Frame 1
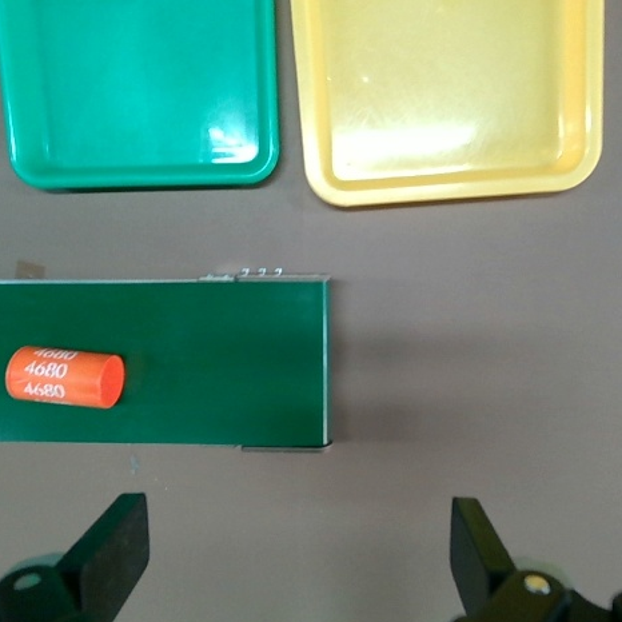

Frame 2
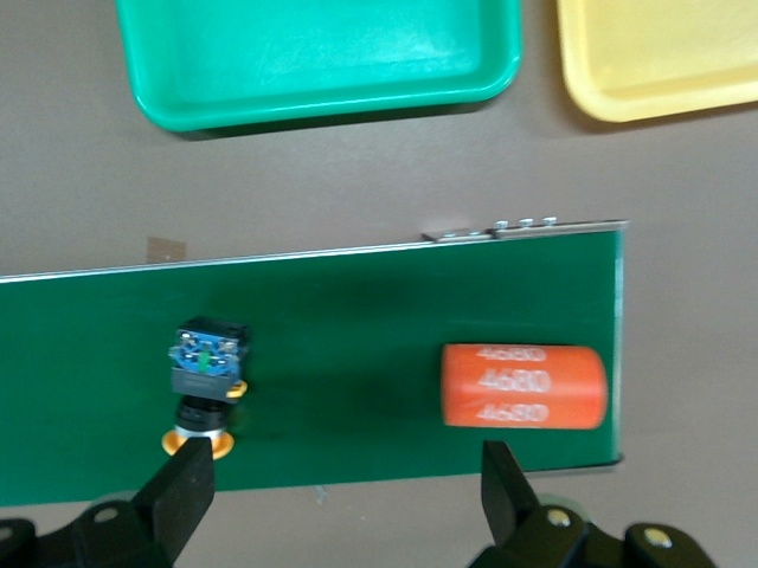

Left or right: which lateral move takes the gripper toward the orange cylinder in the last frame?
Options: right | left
right
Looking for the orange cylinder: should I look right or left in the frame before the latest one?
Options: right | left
left
